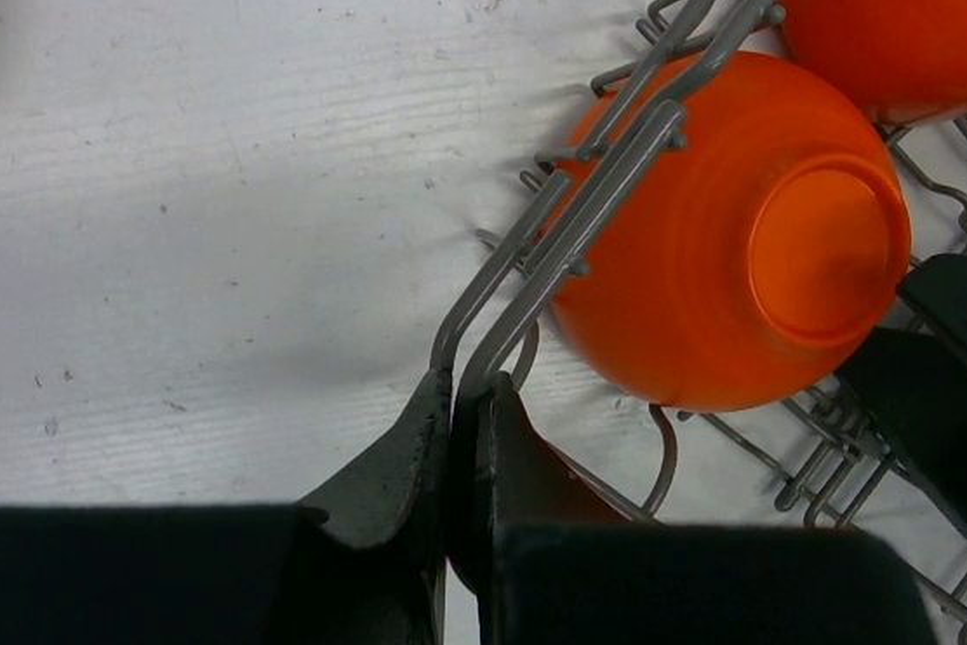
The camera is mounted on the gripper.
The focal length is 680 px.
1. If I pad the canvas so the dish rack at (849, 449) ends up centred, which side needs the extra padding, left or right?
right
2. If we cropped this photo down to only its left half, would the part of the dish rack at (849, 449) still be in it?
no
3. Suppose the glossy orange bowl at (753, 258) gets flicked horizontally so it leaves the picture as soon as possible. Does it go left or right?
right
